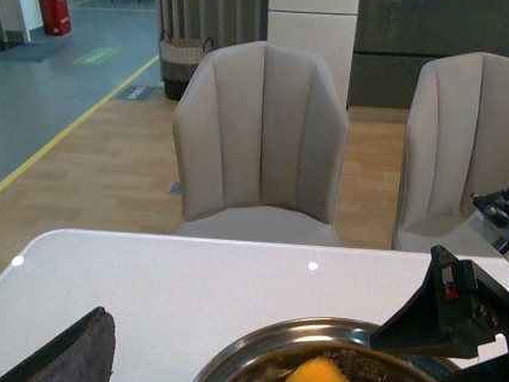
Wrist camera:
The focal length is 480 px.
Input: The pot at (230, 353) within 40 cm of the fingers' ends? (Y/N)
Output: Y
